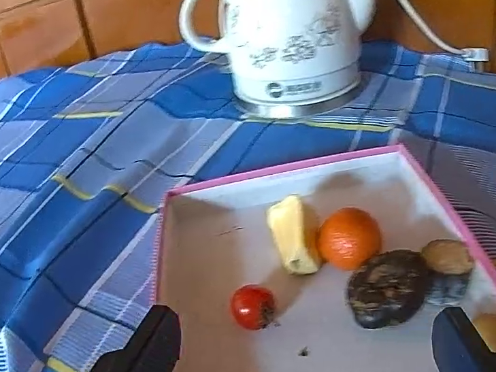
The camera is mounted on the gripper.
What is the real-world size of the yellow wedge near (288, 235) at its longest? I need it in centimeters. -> Roughly 5.1 centimetres
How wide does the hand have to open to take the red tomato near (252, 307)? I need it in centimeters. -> Roughly 2.6 centimetres
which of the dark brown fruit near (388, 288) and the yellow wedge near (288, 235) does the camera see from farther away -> The yellow wedge
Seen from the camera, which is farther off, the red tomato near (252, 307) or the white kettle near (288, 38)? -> The white kettle
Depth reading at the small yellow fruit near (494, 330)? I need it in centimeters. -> Roughly 19.3 centimetres
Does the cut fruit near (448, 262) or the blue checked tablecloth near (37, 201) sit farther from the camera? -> The blue checked tablecloth
